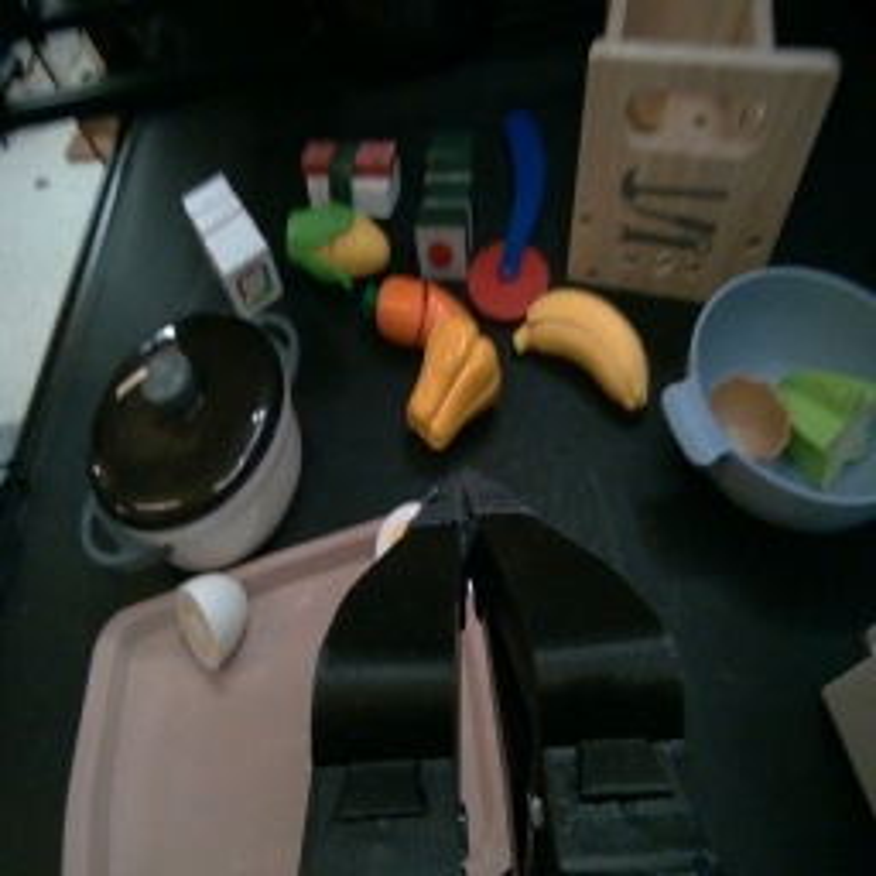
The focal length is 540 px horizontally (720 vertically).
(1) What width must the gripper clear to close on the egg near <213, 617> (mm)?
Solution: 36 mm
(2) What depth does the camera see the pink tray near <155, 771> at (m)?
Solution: 0.271 m
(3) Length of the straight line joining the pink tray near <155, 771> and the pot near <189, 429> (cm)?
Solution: 13.2 cm
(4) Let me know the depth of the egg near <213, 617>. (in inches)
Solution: 10.9 in
